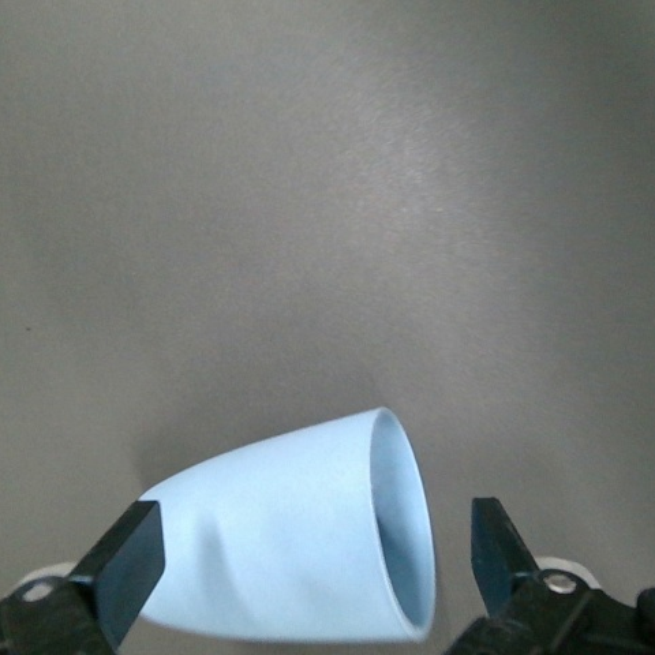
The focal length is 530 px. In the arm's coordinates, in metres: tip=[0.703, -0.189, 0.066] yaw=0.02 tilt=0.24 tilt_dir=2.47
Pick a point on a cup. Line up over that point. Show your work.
Cup: at (309, 539)
Going straight down, the gripper lands at: (319, 533)
Offset right in the picture ≈ -0.002 m
Offset up in the picture ≈ -0.001 m
Picture right, in the arm's axes = (cos(yaw), sin(yaw)) = (cos(0.02), sin(0.02)) = (1.000, 0.020)
Picture up, in the arm's axes = (-sin(yaw), cos(yaw)) = (-0.020, 1.000)
Move = offset right * picture right + offset up * picture up = -0.002 * (1.000, 0.020) + (-0.001) * (-0.020, 1.000) = (-0.002, -0.001) m
Goal = tip + move = (0.703, -0.189) + (-0.002, -0.001) = (0.701, -0.190) m
Length of the move = sqrt((-0.002)^2 + (-0.001)^2) = 0.002 m
Already lined up (within 0.02 m)? 0.002 < 0.02, so yes
